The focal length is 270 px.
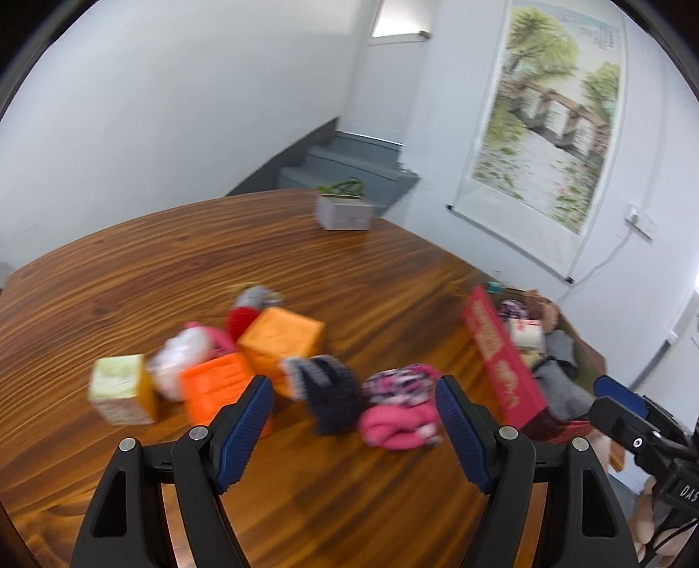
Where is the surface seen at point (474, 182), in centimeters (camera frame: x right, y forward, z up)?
(64.7, 123.2, 66.8)

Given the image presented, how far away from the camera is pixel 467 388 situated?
28.2 centimetres

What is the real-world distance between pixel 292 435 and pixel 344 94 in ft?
7.745

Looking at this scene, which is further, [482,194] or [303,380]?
[482,194]

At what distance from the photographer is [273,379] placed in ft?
0.738

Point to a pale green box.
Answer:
(120, 389)

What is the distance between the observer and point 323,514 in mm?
156

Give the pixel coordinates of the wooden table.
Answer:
(174, 271)

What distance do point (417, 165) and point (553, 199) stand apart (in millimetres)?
845

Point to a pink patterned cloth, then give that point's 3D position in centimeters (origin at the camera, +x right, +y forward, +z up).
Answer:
(402, 384), at (3.7, 19.7, -5.9)

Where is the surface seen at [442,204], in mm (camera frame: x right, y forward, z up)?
(516, 1428, 597)

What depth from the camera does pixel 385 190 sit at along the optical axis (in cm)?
147.2

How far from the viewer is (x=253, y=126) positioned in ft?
4.729

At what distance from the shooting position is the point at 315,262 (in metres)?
0.436

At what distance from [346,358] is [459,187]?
4.547 feet

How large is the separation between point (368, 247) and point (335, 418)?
0.391 meters

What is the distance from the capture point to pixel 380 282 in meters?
0.425

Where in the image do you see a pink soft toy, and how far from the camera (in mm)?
(397, 430), 199 mm

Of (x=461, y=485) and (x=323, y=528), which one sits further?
(x=461, y=485)

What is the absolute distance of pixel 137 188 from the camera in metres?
1.129
